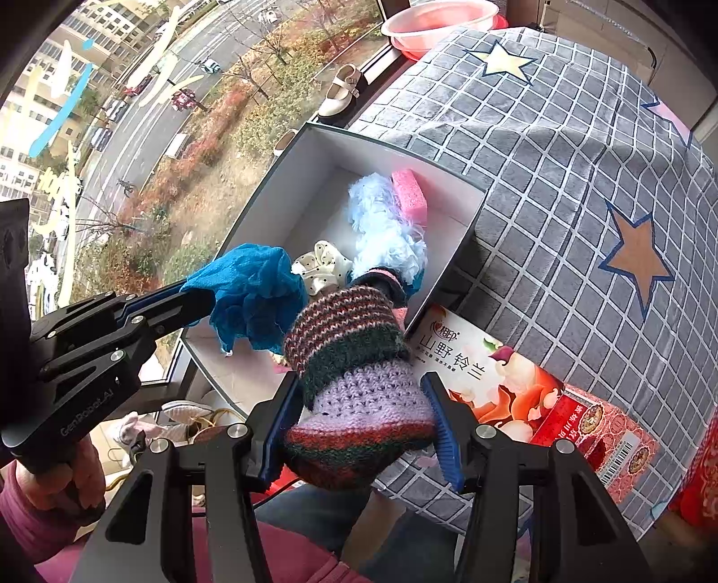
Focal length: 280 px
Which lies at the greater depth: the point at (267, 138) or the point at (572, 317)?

the point at (267, 138)

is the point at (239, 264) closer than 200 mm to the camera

yes

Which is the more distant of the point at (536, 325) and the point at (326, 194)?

the point at (326, 194)

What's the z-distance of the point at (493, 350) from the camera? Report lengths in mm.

214 mm

